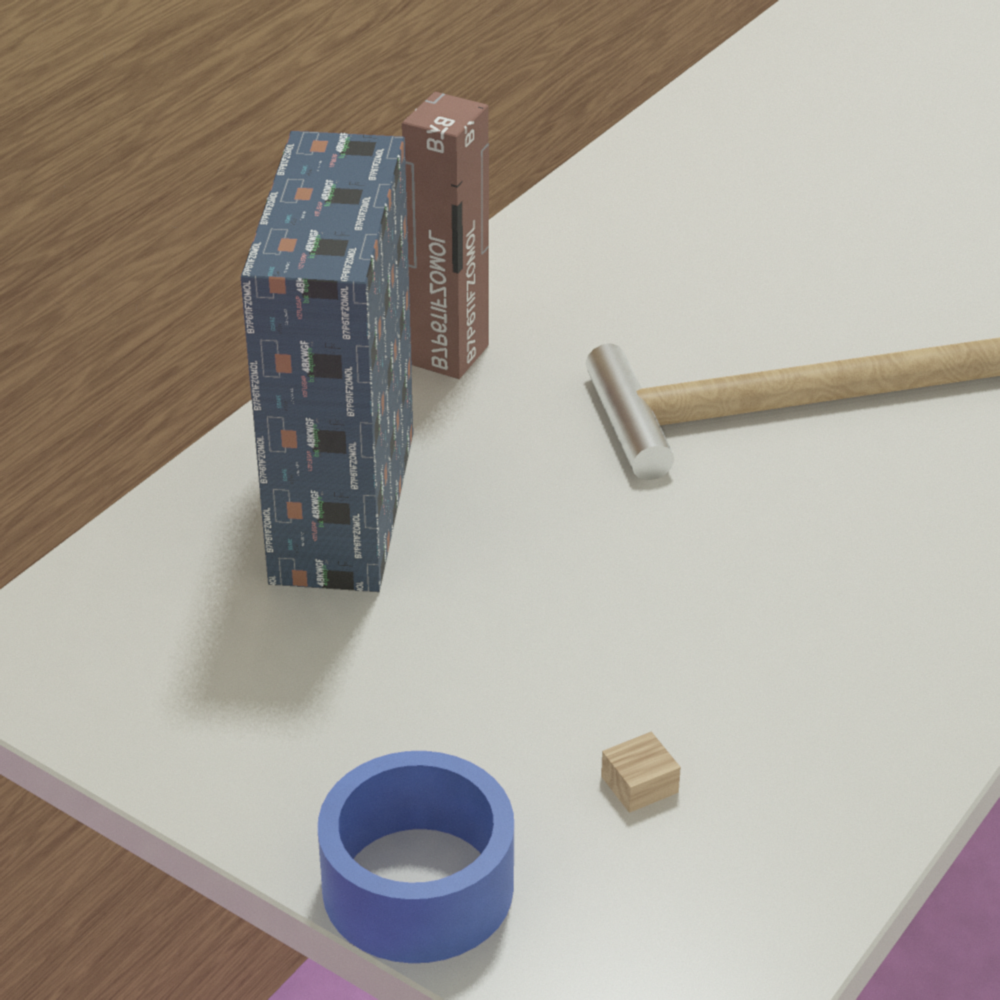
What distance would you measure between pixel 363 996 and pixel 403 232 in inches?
45.46

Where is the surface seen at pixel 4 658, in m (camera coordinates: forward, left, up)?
(1.209, 0.278, -0.089)

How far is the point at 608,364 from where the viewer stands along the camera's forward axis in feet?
4.53

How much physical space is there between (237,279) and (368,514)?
1.697 feet

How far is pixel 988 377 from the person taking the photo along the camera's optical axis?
1415 millimetres

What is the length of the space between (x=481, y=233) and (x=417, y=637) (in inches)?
11.48

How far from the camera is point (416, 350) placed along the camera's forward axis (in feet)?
4.64

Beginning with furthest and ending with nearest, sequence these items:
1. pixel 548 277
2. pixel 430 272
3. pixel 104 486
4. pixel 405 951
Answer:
pixel 104 486 > pixel 548 277 > pixel 430 272 > pixel 405 951

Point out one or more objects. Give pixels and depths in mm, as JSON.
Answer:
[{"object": "block", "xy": [640, 771], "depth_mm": 1118}]

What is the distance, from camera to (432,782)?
1089mm

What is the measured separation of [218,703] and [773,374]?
1.398 ft

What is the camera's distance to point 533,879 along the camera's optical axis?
3.566 ft

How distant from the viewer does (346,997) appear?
2194 mm

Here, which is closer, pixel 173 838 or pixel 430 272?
pixel 173 838

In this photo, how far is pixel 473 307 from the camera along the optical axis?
139.7 centimetres

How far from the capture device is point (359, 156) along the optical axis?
1.21 meters

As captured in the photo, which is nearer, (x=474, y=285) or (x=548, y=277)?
(x=474, y=285)

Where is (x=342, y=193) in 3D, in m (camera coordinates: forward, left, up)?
(1.181, 0.086, 0.168)
